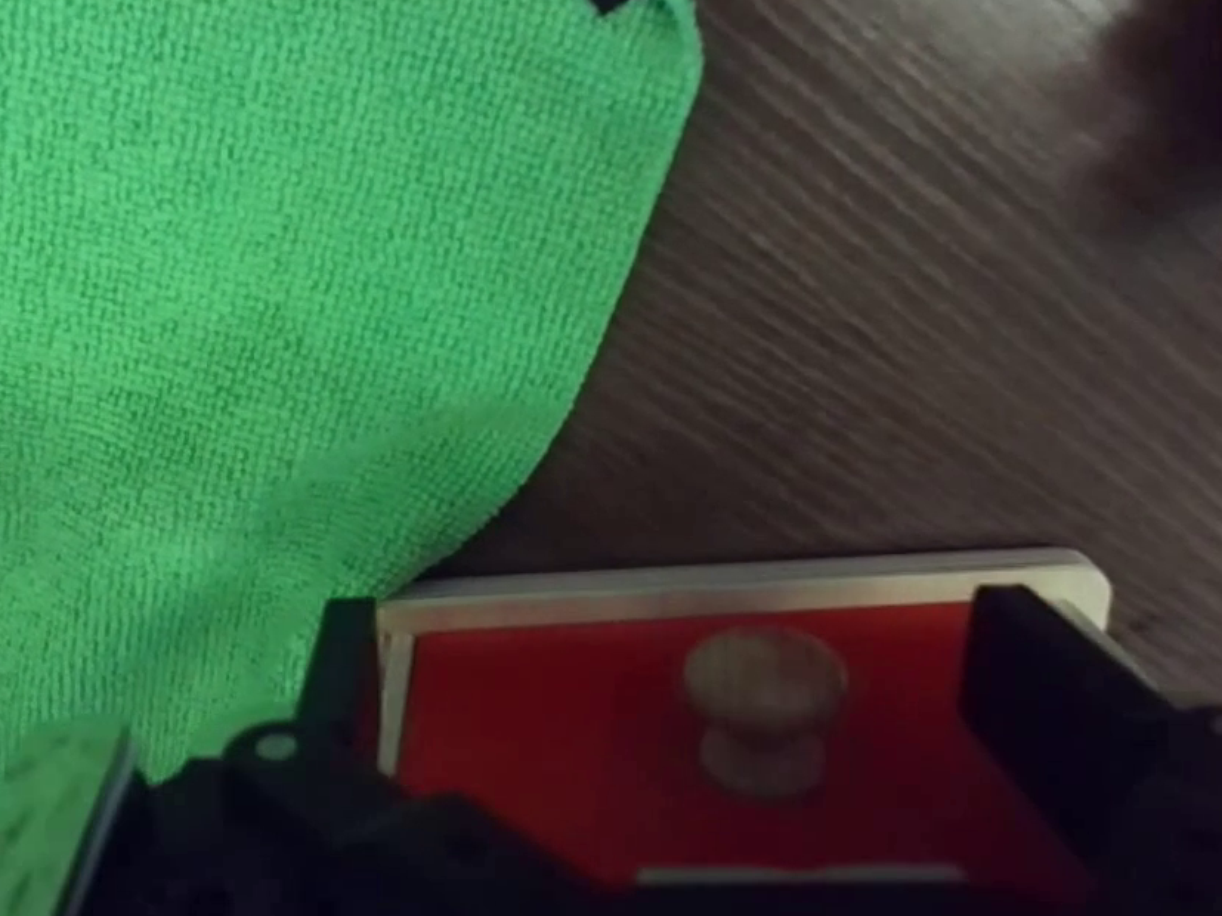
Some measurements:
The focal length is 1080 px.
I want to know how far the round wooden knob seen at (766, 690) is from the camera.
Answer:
Roughly 17.7 cm
